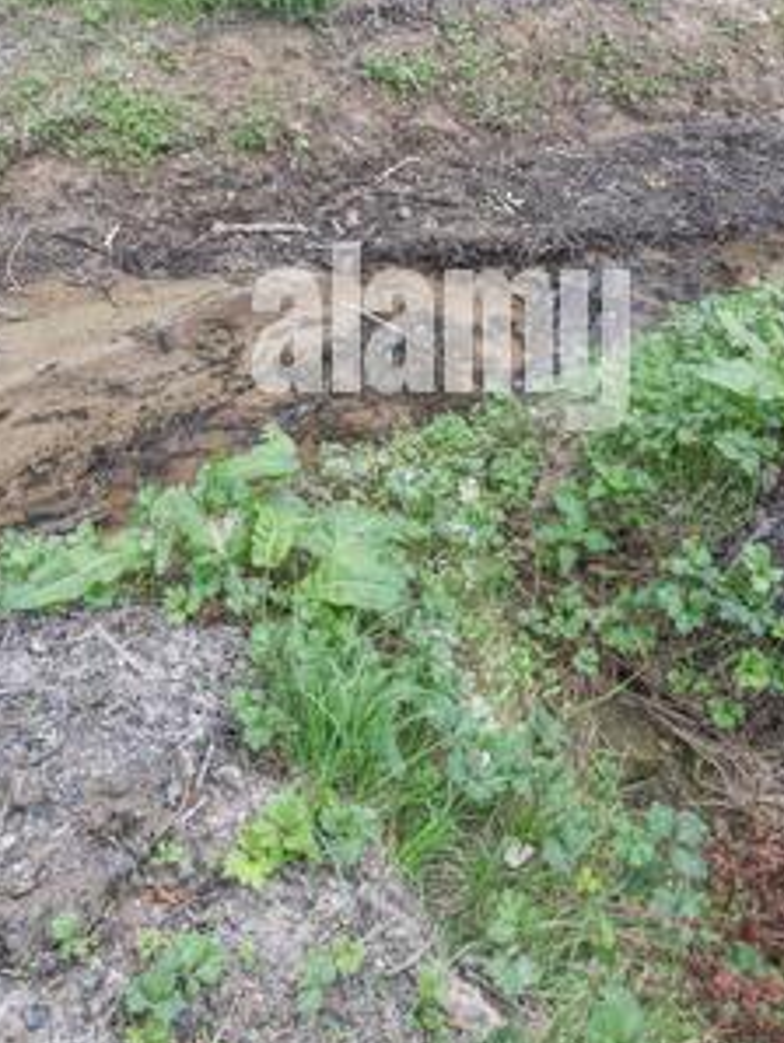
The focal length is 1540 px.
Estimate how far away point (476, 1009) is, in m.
3.71
